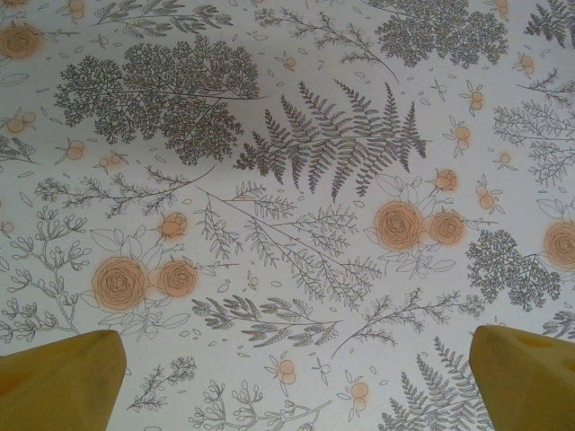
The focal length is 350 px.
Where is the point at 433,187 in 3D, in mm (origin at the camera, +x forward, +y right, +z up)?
(288, 118, 24)

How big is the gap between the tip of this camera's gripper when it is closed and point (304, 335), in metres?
0.18

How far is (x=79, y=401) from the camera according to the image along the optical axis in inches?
2.99

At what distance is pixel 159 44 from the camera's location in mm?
280

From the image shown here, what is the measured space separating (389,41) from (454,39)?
0.06 meters

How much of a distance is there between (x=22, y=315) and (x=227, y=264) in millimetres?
149

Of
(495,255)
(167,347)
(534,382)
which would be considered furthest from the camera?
(495,255)

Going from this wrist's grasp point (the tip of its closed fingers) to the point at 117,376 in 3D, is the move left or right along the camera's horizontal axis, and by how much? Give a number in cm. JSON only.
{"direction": "left", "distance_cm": 4.7}

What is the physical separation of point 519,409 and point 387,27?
30.9cm

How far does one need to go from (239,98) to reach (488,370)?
253 millimetres

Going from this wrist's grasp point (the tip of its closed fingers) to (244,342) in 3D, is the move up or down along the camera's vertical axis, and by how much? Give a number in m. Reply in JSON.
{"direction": "down", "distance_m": 0.059}

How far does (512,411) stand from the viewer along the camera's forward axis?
7.7cm

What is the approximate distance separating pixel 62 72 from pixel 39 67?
0.69 inches

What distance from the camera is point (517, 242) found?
28.9cm

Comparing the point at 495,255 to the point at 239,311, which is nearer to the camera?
the point at 239,311

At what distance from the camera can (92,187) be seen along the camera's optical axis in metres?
0.26

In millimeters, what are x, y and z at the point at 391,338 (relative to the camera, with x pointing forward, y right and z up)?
(269, 78, -94)

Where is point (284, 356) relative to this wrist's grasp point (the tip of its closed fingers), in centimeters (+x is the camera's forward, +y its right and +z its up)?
(16.6, -0.6, -7.0)

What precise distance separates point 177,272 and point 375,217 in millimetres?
159

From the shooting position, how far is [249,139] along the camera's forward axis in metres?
0.28

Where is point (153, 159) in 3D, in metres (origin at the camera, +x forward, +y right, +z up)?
(0.269, -0.106, 0.044)

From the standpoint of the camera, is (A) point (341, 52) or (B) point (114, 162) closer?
(B) point (114, 162)

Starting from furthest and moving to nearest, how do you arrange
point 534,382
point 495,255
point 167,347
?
point 495,255 > point 167,347 > point 534,382

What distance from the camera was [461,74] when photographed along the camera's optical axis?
0.995 feet

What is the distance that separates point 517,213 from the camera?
29.2cm

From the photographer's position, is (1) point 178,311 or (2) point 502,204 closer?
(1) point 178,311

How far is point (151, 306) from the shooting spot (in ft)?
0.84
